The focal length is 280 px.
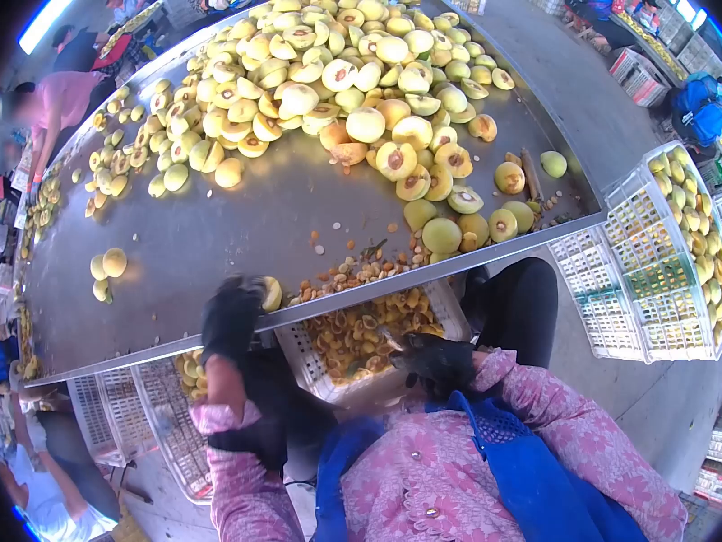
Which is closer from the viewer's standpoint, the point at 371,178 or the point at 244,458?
the point at 244,458

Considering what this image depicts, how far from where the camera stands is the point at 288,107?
40.2 cm

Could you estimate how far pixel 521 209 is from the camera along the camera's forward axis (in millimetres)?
396

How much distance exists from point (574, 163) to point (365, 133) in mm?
413

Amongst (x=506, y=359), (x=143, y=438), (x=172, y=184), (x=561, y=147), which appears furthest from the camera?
(x=143, y=438)

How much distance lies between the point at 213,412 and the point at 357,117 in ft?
1.464

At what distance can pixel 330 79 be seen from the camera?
0.403 meters

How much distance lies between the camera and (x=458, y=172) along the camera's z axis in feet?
1.370

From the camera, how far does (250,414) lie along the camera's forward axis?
0.937 ft

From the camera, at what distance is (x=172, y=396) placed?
65.6 cm

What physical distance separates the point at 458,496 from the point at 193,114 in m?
0.778

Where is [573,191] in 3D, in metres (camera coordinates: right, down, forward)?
(0.430, -0.167, 0.423)

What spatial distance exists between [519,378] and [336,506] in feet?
0.897

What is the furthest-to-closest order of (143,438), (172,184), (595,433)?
(143,438) → (172,184) → (595,433)

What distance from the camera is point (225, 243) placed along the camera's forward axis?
0.452 meters

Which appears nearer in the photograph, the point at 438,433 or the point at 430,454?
the point at 430,454

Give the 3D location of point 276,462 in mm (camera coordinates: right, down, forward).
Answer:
(-107, 234, 270)

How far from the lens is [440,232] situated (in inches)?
15.25

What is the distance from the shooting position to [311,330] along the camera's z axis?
69.8cm

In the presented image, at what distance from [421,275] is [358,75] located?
36.9cm

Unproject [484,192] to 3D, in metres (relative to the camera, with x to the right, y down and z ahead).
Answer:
(0.216, -0.141, 0.441)

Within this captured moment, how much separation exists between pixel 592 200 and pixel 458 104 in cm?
31.8
